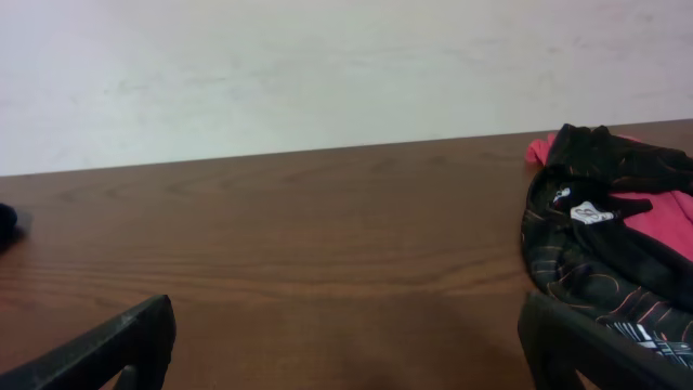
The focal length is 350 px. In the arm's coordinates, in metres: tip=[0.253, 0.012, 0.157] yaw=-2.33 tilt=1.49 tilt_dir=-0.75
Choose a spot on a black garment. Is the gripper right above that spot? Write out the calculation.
Black garment: at (602, 267)
Where the gripper would land: below the image
Error right in the image ≈ 0.192 m
Error up in the image ≈ 0.153 m
Image right, in the arm's axes = (cos(yaw), sin(yaw)) = (cos(-2.33), sin(-2.33)) = (-0.688, -0.725)
Image up, in the arm's axes = (-sin(yaw), cos(yaw)) = (0.725, -0.688)
Move = error right × image right + error up × image up = 0.192 × (-0.688, -0.725) + 0.153 × (0.725, -0.688) = (-0.021, -0.244) m
Target = tip + move = (0.253, 0.012) + (-0.021, -0.244) = (0.232, -0.232) m
Length of the move = √((-0.021)² + (-0.244)²) = 0.245 m
Lined up (within 0.02 m)? 0.245 ≥ 0.02, so no
